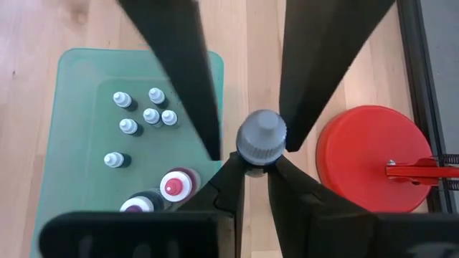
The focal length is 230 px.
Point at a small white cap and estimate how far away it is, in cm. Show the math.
Position in the image: (128, 125)
Edges: (119, 126), (137, 126)
Size in pixels = 137 − 119 = 18 px
Physical size ≈ 2.0 cm
Distance from the camera = focal length × physical size / size in pixels = 230 × 2.0 / 18 = 25.6 cm
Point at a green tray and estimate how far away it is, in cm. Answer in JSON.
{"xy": [83, 185], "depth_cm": 30.1}
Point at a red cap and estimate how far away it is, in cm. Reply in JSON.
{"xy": [174, 185], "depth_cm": 20.8}
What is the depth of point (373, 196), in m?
0.286
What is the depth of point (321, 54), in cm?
6.1
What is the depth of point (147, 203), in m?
0.212
